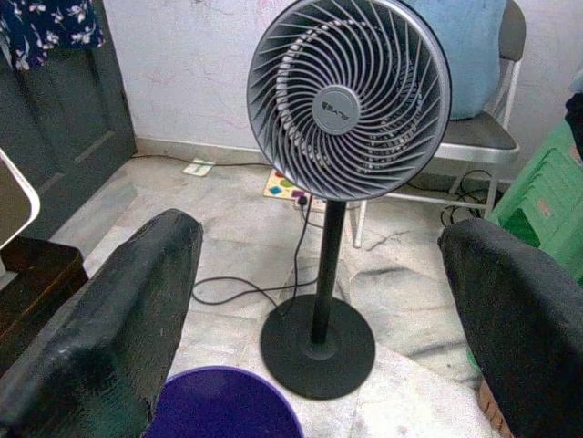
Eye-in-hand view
[request] What distance is pixel x=22, y=201 from the camera at? (Unit: cm)
[reply] ~50.6 cm
[request] What distance is pixel x=186, y=195 from the camera at? (Unit: cm)
[reply] ~140.7 cm
[request] In three-dimensional space, how far apart are pixel x=22, y=201 and pixel x=358, y=256? (Unit: cm)
[reply] ~92.8 cm
[request] For this image, determine the depth of pixel x=216, y=362. (Unit: cm)
[reply] ~91.5 cm
[request] Range to pixel x=443, y=56? (Unit: cm)
[reply] ~41.1 cm
